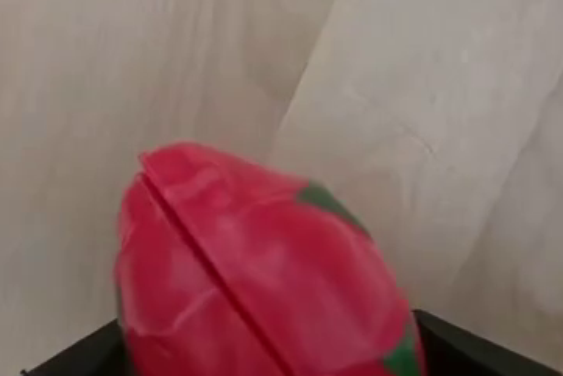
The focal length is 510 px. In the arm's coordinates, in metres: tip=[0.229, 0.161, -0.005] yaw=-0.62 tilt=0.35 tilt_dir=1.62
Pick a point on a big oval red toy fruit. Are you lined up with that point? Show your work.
Big oval red toy fruit: at (272, 336)
Where the gripper would land: (272, 331)
Error right in the picture: about 0.004 m
Error up in the picture: about 0.009 m
Picture right, in the arm's axes = (cos(yaw), sin(yaw)) = (cos(-0.62), sin(-0.62)) = (0.814, -0.581)
Picture up, in the arm's axes = (-sin(yaw), cos(yaw)) = (0.581, 0.814)
Move = error right * picture right + error up * picture up = 0.004 * (0.814, -0.581) + 0.009 * (0.581, 0.814) = (0.008, 0.005) m
New position = tip + move = (0.229, 0.161) + (0.008, 0.005) = (0.237, 0.166) m
Length of the move = sqrt(0.008^2 + 0.005^2) = 0.009 m
Lined up (within 0.02 m)? 0.009 < 0.02, so yes
